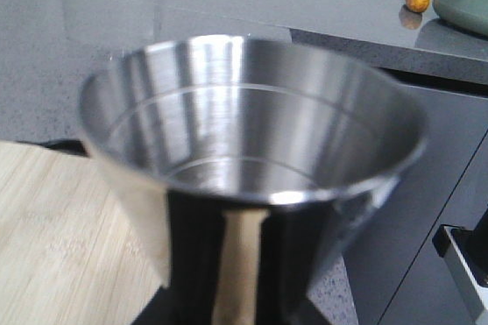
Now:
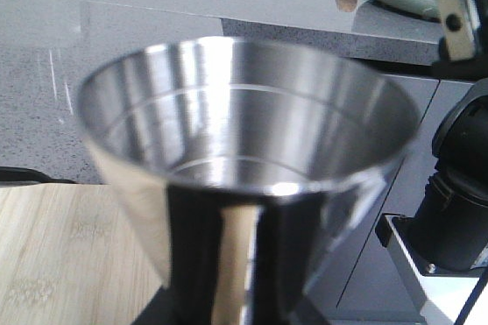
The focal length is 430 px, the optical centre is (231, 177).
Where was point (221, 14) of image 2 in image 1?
[290, 25]
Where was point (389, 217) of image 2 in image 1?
[448, 229]
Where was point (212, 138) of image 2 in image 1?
moved
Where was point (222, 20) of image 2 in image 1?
[290, 30]
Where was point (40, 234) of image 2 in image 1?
hidden
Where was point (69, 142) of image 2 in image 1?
hidden
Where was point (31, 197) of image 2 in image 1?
hidden
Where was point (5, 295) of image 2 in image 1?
[123, 245]
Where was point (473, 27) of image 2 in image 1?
out of view
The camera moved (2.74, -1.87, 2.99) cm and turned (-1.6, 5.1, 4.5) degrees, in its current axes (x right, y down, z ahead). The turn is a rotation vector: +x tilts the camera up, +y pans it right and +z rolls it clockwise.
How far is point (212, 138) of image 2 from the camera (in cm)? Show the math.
Same point in image 1: it moved, so can't triangulate
Depth ≈ 11.6 cm
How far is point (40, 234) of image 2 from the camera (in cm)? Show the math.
Same point in image 1: hidden, so can't triangulate
Depth ≈ 23.6 cm
